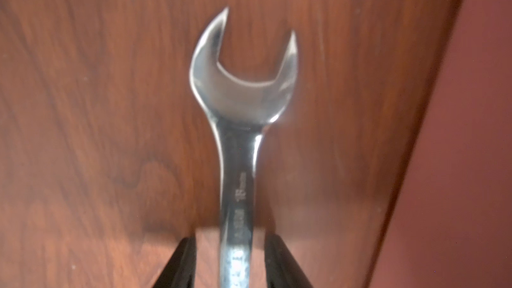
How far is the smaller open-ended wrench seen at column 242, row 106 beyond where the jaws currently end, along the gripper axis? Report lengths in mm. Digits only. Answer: 9
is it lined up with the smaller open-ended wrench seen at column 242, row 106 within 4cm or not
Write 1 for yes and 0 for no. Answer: 0
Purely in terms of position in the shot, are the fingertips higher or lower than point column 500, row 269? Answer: higher
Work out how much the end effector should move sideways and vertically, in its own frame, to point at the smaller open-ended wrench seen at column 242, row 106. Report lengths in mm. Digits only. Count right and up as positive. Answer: (3, 57)
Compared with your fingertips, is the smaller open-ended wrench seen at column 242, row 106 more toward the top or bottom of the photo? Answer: top
